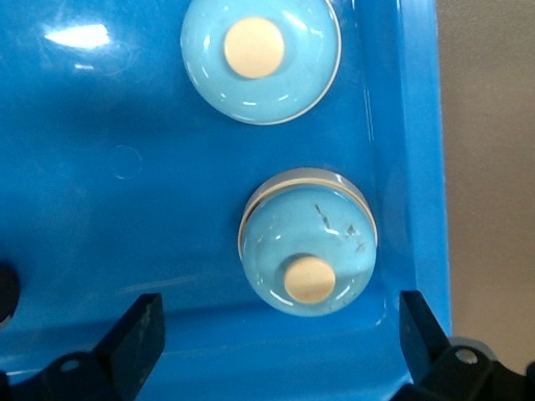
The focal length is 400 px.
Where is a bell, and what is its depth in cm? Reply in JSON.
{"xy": [308, 256], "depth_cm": 15.4}
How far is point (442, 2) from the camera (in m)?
0.17
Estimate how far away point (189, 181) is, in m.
0.19
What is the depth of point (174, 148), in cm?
18.2
